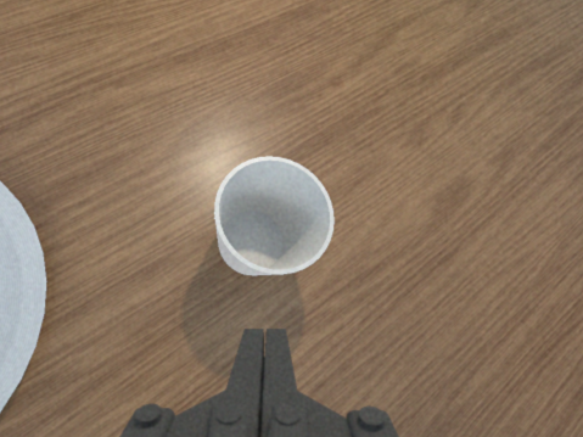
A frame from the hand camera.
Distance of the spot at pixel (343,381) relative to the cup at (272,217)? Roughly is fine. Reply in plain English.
The Euclidean distance from the cup at (272,217) to the spot at pixel (343,381) measures 15 cm.
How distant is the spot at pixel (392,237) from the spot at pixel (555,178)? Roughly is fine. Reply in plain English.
Measured point to point, the spot at pixel (555,178) and the spot at pixel (392,237) are 23 cm apart.
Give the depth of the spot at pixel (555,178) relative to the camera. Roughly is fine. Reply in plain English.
Measured from the camera, the spot at pixel (555,178) is 48 cm away.
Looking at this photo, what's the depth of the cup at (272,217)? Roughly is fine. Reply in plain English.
Measured from the camera, the cup at (272,217) is 36 cm away.
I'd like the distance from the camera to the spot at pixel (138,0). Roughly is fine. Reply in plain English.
The distance between the lens and the spot at pixel (138,0) is 39 cm.
